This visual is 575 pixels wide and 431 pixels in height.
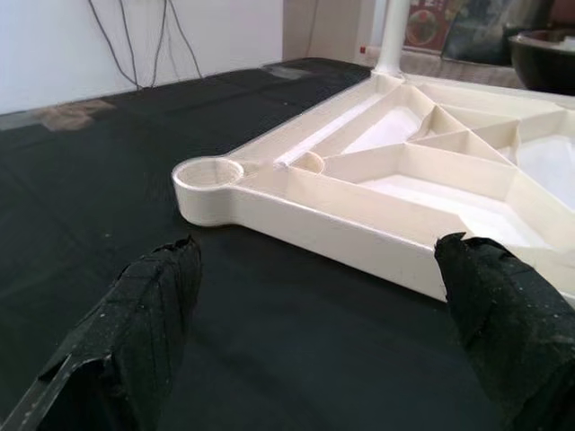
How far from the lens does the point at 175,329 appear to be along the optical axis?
0.083 m

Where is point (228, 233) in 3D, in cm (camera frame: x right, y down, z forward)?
(-4.6, 1.8, 28.2)

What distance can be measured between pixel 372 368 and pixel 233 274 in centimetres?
10.5

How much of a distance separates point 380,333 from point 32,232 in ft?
0.852

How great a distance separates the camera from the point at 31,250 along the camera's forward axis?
0.256m

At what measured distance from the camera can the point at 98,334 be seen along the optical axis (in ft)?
0.204

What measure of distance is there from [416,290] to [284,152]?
0.183 meters

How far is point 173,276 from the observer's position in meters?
0.084

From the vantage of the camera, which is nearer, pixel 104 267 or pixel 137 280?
pixel 137 280

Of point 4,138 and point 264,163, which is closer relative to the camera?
point 264,163

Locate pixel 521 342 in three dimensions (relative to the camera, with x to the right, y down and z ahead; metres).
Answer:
(0.043, 0.024, 0.066)

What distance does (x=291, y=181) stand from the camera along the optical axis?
0.294 m

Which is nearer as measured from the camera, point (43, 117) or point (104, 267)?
point (104, 267)

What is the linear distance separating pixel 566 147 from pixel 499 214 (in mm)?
198

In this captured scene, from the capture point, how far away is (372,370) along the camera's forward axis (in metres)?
0.188

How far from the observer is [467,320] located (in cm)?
8.4

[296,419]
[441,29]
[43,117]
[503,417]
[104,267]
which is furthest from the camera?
[441,29]

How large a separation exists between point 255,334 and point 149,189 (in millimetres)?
190

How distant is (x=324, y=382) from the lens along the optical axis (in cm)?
18.1

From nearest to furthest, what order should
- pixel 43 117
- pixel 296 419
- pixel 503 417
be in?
1. pixel 503 417
2. pixel 296 419
3. pixel 43 117

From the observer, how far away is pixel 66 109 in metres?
0.514

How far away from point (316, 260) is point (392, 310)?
0.062m

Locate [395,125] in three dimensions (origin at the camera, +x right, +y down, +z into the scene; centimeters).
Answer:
(13.5, -10.7, 45.4)
